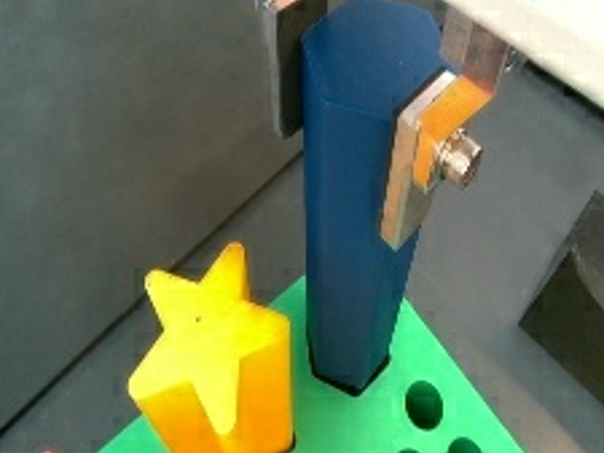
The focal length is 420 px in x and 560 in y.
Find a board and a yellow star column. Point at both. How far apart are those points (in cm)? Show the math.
Board: at (455, 400), depth ≈ 24.1 cm
Yellow star column: at (224, 395), depth ≈ 13.4 cm
Gap across the image ≈ 11.3 cm
Depth gap = 24.1 - 13.4 = 10.7 cm
Distance = √(gap across the image² + depth gap²) = √(11.3² + 10.7²) = 15.6 cm
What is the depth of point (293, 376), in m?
0.243
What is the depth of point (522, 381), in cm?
30.2
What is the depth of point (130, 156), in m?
0.296
